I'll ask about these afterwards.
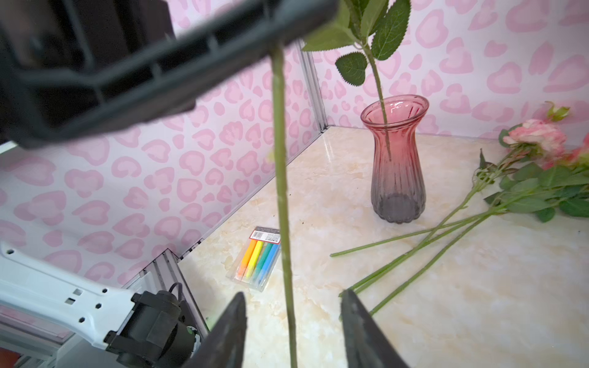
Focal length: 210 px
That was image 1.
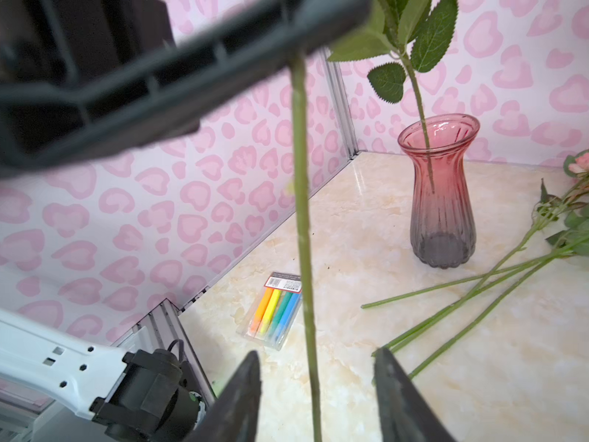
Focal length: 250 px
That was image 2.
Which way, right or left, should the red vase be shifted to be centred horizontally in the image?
left
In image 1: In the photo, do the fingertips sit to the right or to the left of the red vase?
left
